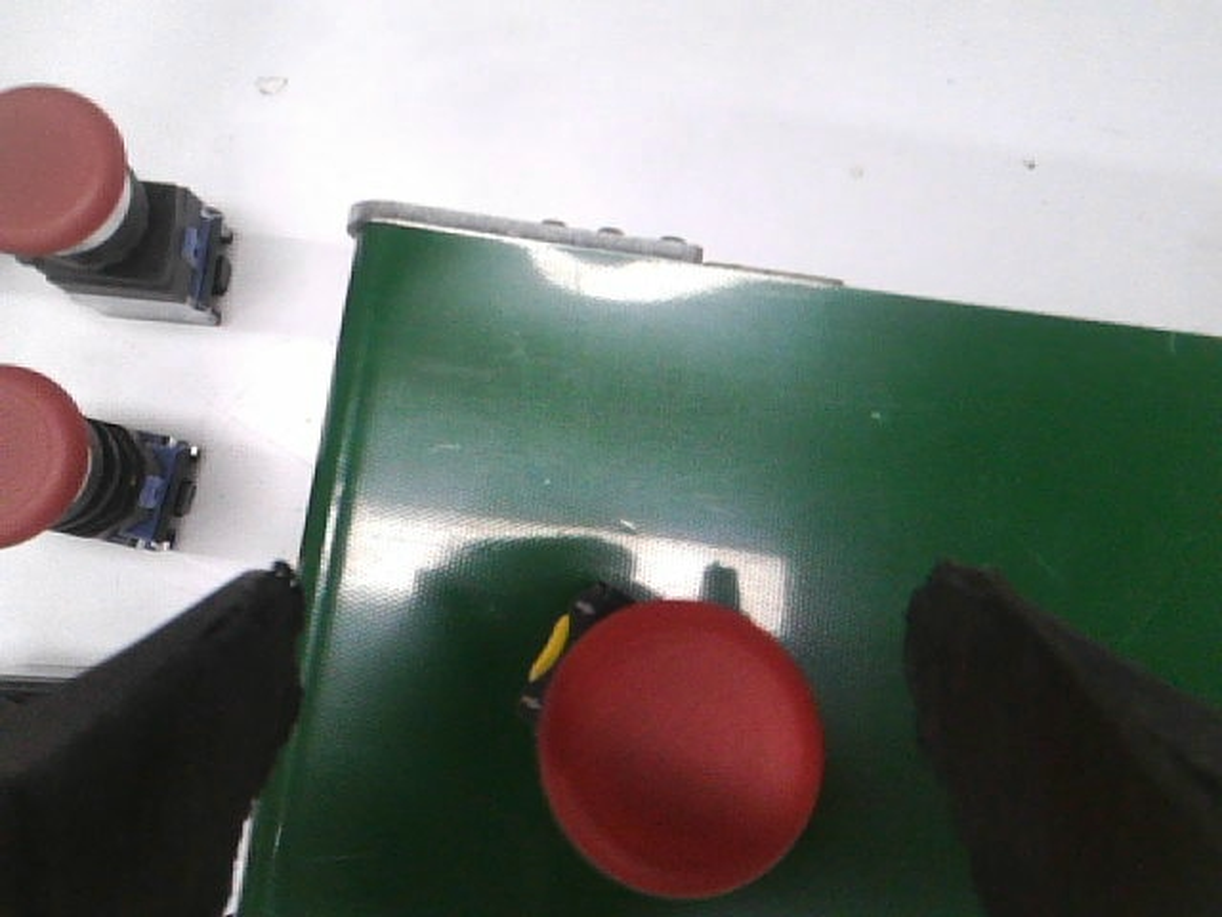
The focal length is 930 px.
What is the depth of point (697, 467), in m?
0.20
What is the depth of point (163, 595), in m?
0.26
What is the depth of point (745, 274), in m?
0.21
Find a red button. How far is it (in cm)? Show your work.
Position in the image: (678, 747)
Edge pixels: (533, 730), (824, 761)
Span in pixels = sqrt((824 - 533)**2 + (761 - 730)**2) = 293 px
Real span ~ 4.1 cm
Distance from the camera = focal length * real span / span in pixels = 930 * 4.1 / 293 = 13.0 cm
